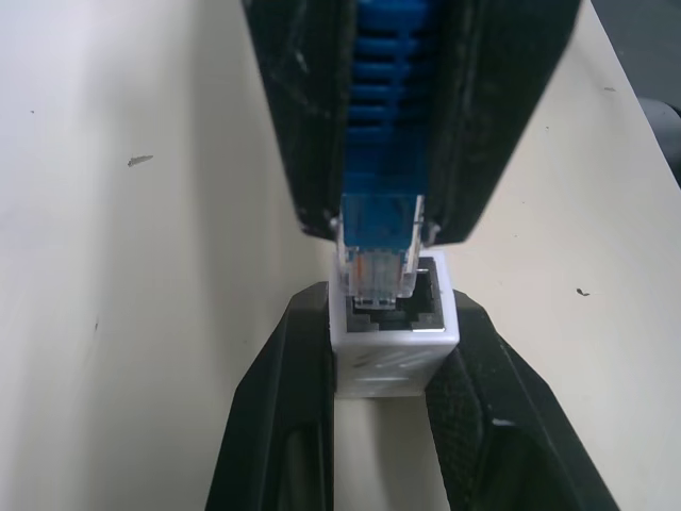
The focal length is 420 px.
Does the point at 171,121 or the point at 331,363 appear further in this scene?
the point at 171,121

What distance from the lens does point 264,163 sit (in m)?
0.116

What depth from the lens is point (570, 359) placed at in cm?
9.9

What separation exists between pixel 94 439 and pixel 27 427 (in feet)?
0.045

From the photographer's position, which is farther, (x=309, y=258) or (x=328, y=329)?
(x=309, y=258)

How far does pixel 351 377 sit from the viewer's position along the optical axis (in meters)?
0.079

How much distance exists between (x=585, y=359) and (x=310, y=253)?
72 millimetres

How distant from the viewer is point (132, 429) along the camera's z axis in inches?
3.38

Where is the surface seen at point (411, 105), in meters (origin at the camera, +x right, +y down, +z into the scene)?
(0.008, -0.017, 0.048)

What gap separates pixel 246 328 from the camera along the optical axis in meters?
0.096

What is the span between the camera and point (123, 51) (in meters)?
0.128

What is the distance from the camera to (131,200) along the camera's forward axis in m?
0.108

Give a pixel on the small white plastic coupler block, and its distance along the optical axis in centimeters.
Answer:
(392, 339), 6.8 centimeters

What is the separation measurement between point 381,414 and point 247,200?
0.205 feet

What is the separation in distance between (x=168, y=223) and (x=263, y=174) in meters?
0.028

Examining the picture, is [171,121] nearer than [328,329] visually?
No

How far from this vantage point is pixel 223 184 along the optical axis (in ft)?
0.367

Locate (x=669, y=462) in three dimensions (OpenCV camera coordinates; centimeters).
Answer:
(7.3, 4.6, 9.2)
